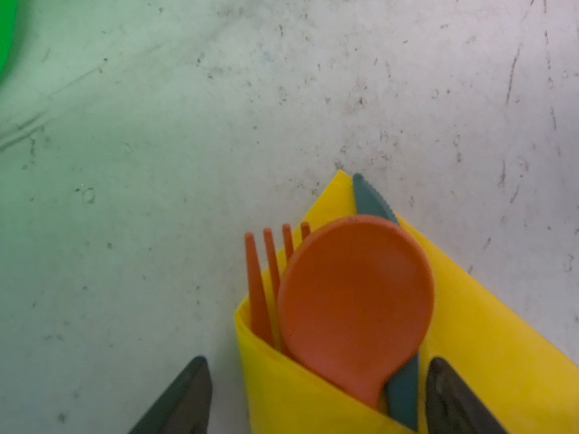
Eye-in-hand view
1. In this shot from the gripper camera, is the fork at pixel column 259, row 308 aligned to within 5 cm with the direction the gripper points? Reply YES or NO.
YES
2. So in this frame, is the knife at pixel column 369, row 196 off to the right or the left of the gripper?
right
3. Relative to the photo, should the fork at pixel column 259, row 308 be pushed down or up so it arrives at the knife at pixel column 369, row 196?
up
